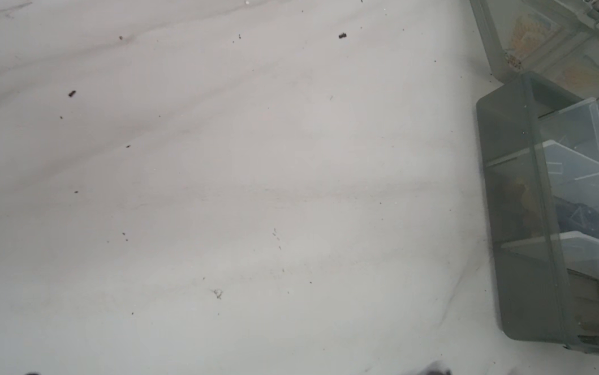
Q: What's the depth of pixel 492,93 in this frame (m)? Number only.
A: 0.361
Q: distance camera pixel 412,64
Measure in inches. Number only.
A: 13.6
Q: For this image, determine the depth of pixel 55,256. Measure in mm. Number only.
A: 161
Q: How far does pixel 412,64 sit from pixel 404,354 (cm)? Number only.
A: 21.8
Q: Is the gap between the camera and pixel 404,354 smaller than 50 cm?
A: yes
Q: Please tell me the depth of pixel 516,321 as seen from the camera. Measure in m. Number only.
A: 0.304
